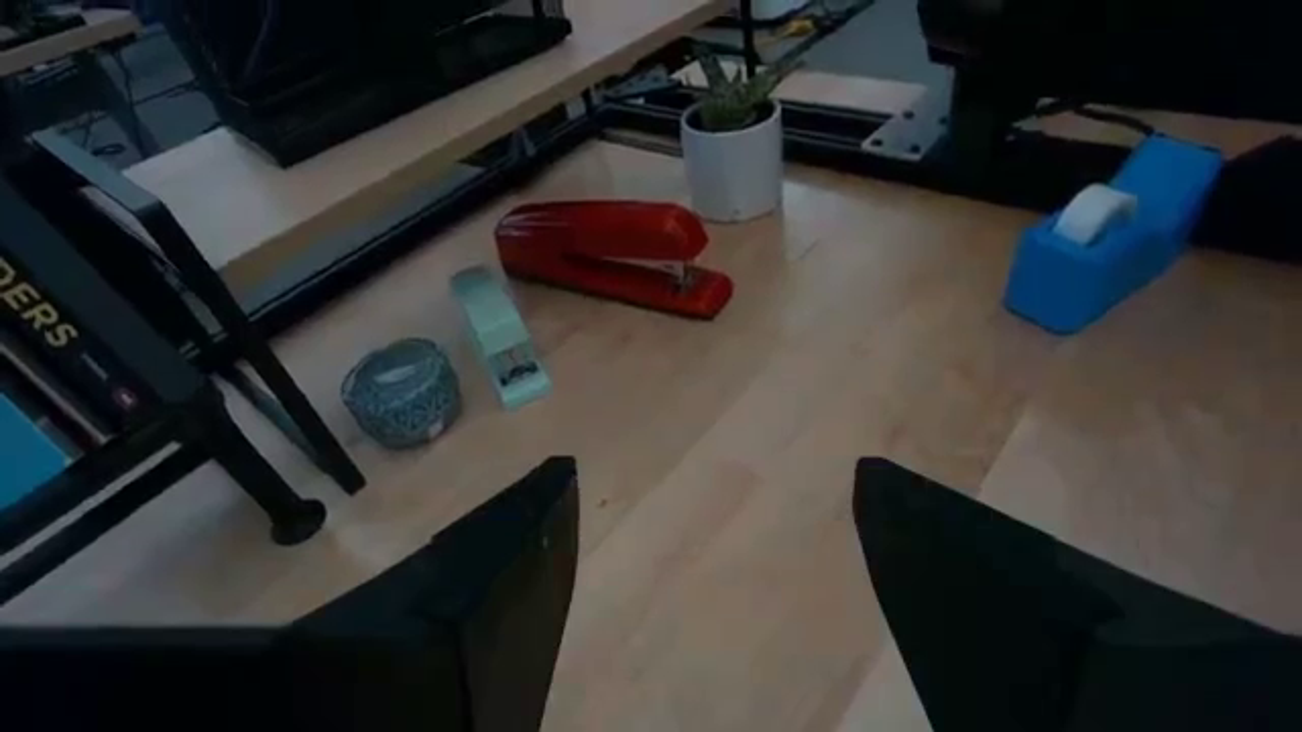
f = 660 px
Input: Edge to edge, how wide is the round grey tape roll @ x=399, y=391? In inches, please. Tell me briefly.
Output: Roughly 2 inches.
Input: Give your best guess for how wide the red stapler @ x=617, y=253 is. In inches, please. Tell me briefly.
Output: Just about 3 inches.
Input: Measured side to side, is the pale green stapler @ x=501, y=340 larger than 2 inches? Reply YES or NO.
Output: NO
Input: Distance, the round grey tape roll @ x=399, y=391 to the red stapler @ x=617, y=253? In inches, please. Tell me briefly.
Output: approx 6 inches
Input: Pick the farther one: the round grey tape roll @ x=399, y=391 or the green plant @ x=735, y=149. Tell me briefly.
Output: The more distant is the green plant.
